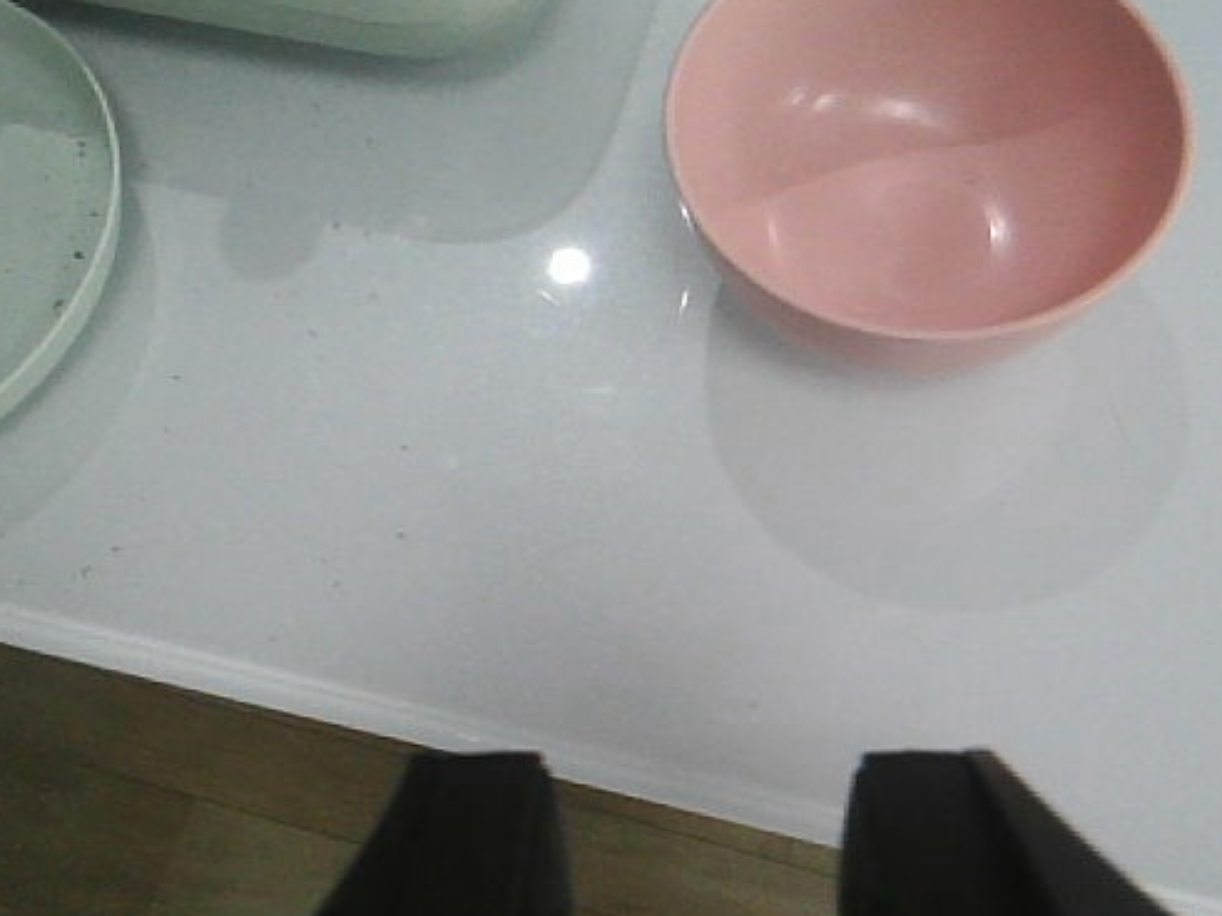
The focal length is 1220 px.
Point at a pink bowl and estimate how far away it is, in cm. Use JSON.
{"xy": [927, 145], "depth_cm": 37.2}
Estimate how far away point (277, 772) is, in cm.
107.3
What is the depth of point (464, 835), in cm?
9.7
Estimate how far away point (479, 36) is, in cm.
36.3
